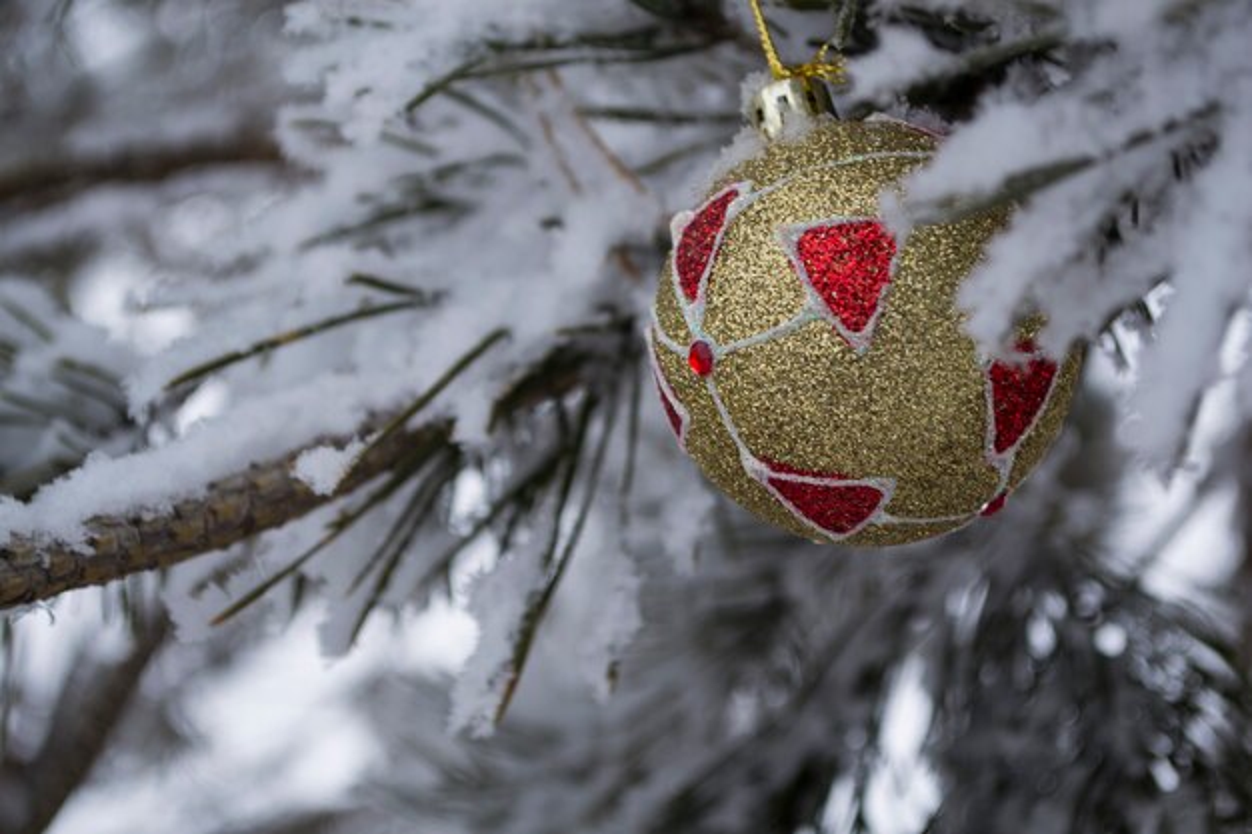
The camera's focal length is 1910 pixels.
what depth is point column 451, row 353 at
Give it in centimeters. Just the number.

35.6

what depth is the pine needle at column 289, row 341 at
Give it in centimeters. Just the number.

35.5

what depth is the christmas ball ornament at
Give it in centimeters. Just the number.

28.4

